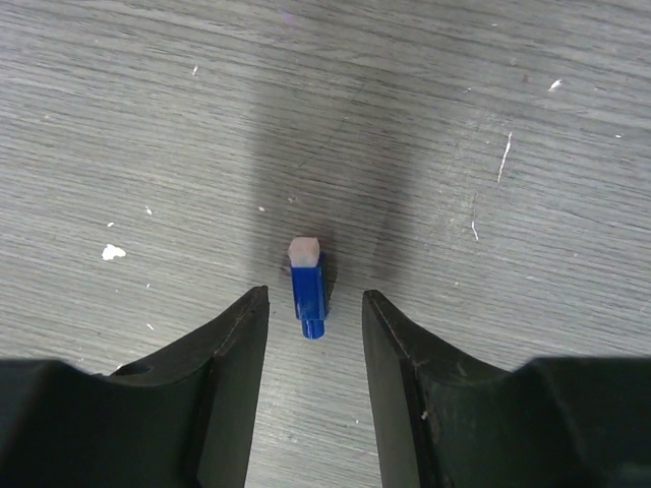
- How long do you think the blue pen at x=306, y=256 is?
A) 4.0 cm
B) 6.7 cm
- A
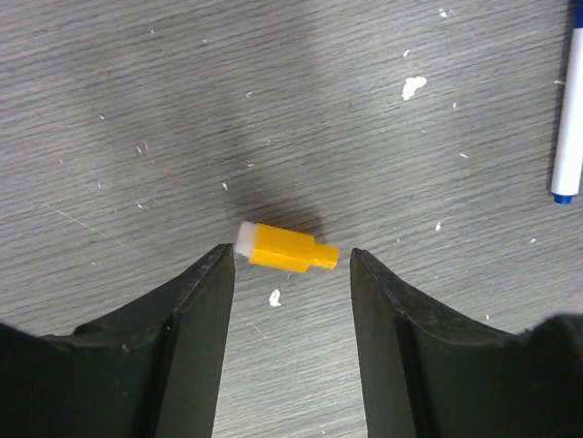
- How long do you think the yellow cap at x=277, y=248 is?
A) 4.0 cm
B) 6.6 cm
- A
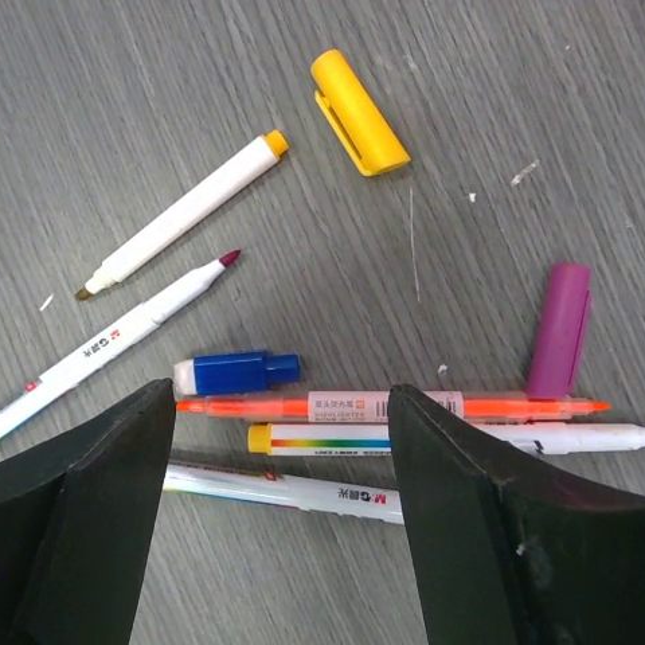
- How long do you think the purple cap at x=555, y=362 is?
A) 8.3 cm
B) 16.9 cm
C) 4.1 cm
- C
